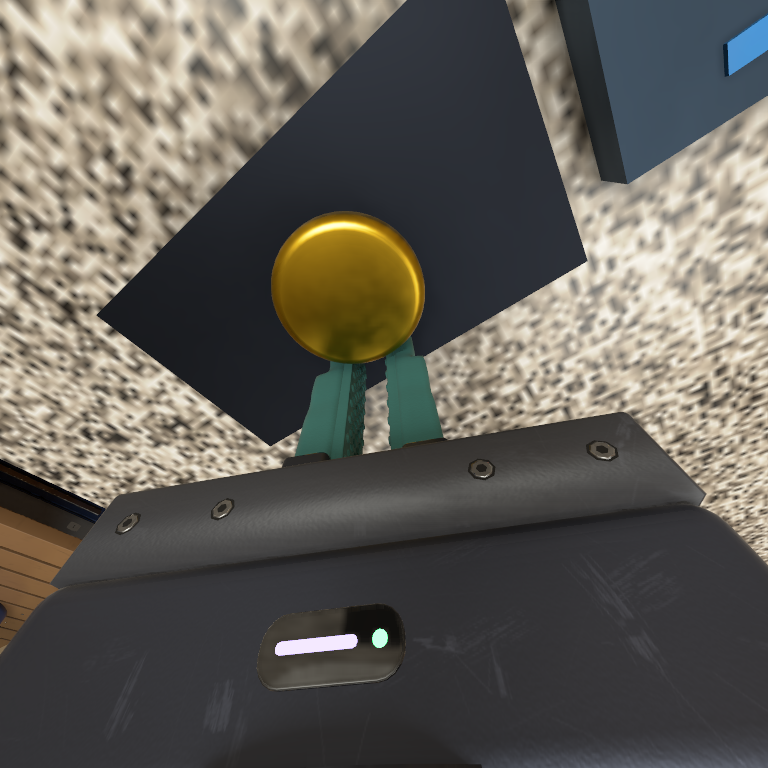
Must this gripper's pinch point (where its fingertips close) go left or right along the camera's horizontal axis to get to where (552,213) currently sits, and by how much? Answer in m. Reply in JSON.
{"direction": "right", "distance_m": 0.066}

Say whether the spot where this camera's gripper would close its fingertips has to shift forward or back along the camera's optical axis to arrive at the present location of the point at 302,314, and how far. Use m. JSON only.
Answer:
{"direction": "back", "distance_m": 0.041}

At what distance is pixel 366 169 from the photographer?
11.1 cm

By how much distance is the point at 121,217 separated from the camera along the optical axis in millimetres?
175

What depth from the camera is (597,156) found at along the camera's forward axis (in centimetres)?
16.1

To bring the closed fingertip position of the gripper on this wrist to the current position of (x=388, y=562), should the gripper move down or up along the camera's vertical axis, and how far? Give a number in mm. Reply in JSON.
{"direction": "down", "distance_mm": 42}

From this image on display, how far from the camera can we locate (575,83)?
0.483ft

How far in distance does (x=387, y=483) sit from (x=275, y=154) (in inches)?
4.40

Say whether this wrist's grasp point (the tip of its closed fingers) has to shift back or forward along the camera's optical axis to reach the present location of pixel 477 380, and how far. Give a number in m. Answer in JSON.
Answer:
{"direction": "forward", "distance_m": 0.091}

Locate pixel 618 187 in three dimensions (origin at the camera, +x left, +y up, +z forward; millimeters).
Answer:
(-124, 104, 172)

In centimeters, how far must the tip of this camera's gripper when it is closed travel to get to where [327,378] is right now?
3.9

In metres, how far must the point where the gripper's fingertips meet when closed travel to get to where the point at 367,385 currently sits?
0.021

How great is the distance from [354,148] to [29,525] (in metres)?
0.696

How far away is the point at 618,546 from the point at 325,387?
0.091 metres

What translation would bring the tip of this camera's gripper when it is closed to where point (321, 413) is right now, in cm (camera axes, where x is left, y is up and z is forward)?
(1.6, -2.5, -4.9)

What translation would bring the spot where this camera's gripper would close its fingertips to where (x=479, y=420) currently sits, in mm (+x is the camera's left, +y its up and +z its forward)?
(-82, -46, 115)

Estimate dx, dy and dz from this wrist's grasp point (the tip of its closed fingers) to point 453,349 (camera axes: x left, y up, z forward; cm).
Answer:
(-5.3, 0.8, 7.5)

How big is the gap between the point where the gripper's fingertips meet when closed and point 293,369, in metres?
0.041

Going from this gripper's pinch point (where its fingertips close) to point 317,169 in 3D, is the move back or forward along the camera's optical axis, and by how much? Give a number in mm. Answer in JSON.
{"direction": "back", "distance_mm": 41}

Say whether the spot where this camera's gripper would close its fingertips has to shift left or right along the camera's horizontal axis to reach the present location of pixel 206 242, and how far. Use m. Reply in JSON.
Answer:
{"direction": "left", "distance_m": 0.063}
